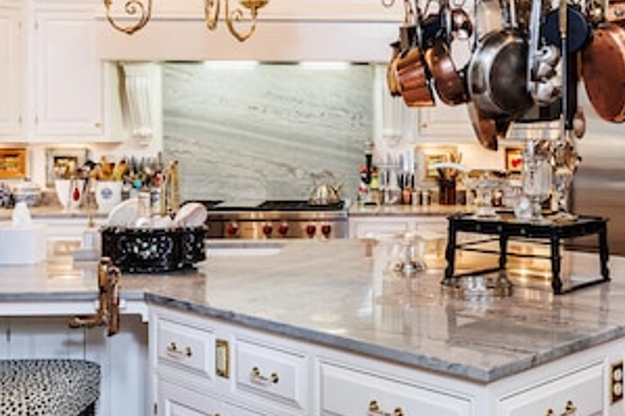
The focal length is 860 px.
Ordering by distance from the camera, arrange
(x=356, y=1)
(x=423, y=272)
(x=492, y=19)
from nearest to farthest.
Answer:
(x=492, y=19) < (x=423, y=272) < (x=356, y=1)

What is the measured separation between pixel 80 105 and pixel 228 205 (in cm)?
115

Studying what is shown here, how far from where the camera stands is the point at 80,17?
18.9ft

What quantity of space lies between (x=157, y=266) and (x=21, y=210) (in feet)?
2.11

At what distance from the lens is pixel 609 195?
15.3 feet

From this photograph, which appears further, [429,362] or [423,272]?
[423,272]

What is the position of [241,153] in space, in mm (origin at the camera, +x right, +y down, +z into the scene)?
(-483, -389, 6176)

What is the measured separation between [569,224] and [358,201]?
11.2ft

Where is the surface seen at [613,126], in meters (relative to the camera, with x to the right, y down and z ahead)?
(1.66, -0.45, 4.57)

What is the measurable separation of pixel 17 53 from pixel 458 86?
3978 millimetres

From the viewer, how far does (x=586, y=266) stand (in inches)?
120

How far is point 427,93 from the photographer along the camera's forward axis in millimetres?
2689

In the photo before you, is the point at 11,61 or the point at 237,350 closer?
the point at 237,350

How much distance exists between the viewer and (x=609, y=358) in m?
2.18

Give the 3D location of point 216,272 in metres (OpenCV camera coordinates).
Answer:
(-0.33, 0.22, 3.18)

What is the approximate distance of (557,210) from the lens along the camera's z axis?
2704 mm

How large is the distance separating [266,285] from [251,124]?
11.1 feet

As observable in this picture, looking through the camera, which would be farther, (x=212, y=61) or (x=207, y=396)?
(x=212, y=61)

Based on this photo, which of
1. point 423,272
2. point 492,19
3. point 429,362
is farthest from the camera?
point 423,272

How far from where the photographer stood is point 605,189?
467 cm

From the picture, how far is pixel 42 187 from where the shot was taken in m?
6.16

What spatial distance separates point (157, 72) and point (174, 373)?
3.63 metres

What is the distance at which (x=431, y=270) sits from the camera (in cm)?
304
